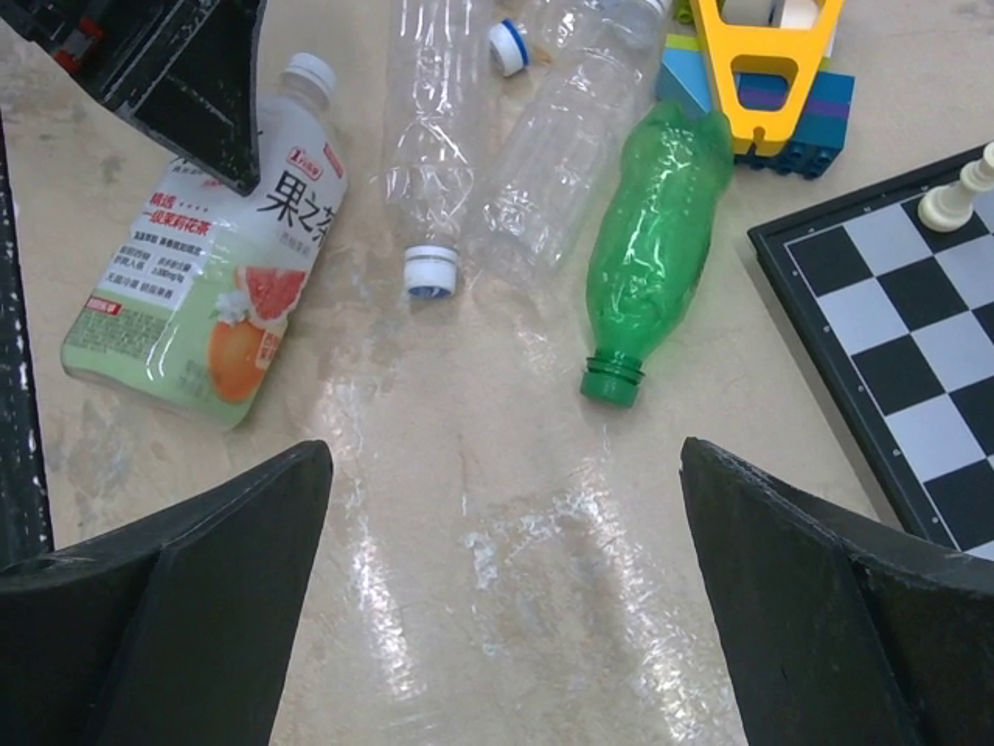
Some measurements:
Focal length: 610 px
Q: Is the white bottle cap at pixel <508, 50> or the green bottle at pixel <654, 240> located closer to the gripper's fingertips?
A: green bottle
Q: From the chessboard at pixel <886, 296>, is the gripper toward the left or right edge of the image?
A: left
Q: Is a 5 inches forward movement of the gripper going to overshoot the chessboard at pixel <886, 296> with the fingertips? Reply YES or NO.
A: NO
Q: Down or up in the picture: which way must the chessboard at pixel <886, 296> go to end up at the white bottle cap at pixel <508, 50>?
A: up
